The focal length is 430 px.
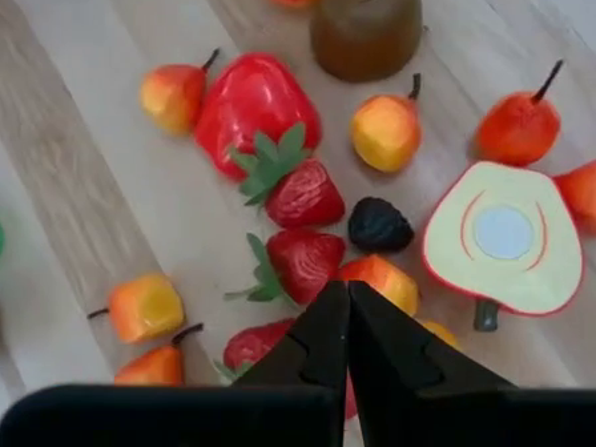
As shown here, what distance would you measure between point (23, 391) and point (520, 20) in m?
0.29

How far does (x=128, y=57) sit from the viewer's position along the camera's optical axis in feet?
0.74

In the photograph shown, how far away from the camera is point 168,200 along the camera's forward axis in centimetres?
21.2

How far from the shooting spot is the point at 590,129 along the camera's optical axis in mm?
181

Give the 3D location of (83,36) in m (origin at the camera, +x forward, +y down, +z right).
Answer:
(0.233, -0.100, -0.115)

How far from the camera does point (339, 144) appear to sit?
0.658 ft

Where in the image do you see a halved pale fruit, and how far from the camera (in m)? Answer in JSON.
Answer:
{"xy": [503, 238], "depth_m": 0.156}

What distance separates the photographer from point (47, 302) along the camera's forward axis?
218 millimetres

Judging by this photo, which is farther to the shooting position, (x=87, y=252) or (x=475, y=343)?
(x=87, y=252)

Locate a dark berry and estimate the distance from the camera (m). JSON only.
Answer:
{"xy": [379, 225], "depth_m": 0.174}

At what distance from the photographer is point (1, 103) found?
237 mm

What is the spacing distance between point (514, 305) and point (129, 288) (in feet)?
0.50

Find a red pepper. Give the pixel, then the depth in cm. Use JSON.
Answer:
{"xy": [253, 96], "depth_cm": 18.6}

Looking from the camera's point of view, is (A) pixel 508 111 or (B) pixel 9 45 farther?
(B) pixel 9 45

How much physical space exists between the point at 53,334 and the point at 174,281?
0.225 ft

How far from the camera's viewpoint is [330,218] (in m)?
0.18

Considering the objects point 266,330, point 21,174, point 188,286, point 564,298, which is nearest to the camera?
point 564,298

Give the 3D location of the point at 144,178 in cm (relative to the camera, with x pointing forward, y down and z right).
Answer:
(21.6, -2.2, -7.6)

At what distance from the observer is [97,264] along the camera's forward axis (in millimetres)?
215

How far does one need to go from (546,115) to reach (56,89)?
236mm
